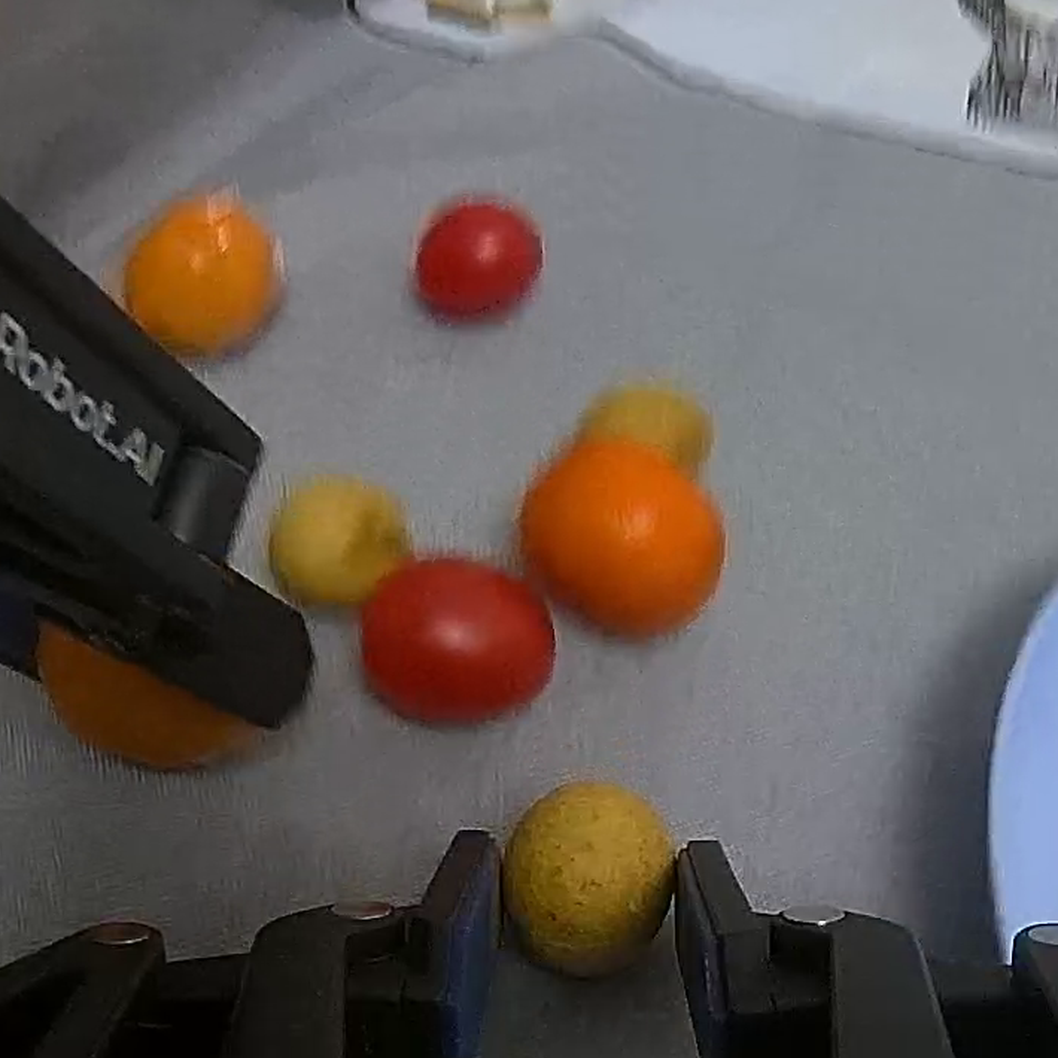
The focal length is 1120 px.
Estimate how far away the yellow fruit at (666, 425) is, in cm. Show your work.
True size ≈ 2.6 cm
Edges: (595, 401), (711, 440)
Size in the image = sqrt((711 - 595)^2 + (440 - 401)^2) = 122 px
Depth = focal length * true size / size in the image = 1120 * 2.6 / 122 = 23.9 cm
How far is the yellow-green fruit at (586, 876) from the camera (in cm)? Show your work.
True size ≈ 2.5 cm
Edges: (576, 975), (597, 783)
Size in the image = sqrt((597 - 576)^2 + (975 - 783)^2) = 193 px
Depth = focal length * true size / size in the image = 1120 * 2.5 / 193 = 14.5 cm
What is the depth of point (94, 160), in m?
0.31
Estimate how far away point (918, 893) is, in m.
0.18
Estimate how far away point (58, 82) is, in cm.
27.5
